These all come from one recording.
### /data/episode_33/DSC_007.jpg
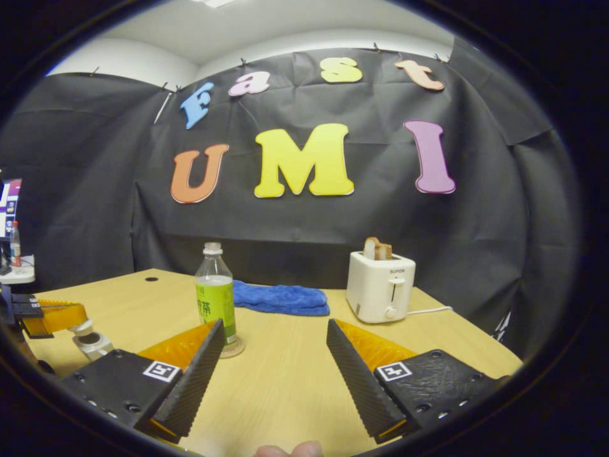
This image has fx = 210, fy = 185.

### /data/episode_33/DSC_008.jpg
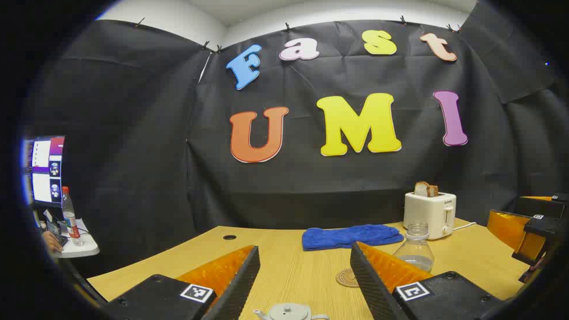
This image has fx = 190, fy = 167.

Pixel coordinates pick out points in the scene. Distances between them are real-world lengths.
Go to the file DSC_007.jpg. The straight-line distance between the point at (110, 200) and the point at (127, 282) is 64.0 centimeters.
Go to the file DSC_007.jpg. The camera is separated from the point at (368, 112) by 65.5 centimeters.
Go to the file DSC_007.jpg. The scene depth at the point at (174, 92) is 104.0 centimeters.
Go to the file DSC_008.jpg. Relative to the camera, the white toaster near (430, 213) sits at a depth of 39.9 centimeters.
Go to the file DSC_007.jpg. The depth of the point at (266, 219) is 71.3 centimeters.
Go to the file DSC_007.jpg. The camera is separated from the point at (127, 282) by 53.3 centimeters.
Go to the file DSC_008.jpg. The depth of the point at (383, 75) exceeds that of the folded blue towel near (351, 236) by 16.9 centimeters.
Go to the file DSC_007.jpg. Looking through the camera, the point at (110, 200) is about 74.7 centimeters away.
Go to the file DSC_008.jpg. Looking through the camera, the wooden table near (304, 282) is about 32.3 centimeters away.
